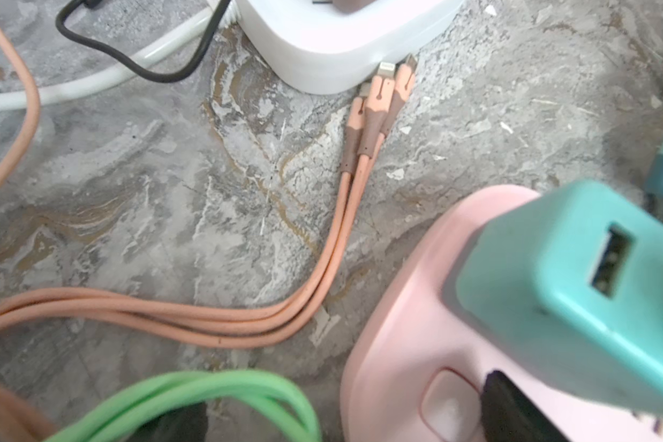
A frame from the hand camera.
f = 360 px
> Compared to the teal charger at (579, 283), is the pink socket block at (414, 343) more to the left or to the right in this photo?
Left
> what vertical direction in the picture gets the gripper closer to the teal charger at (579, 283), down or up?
Up
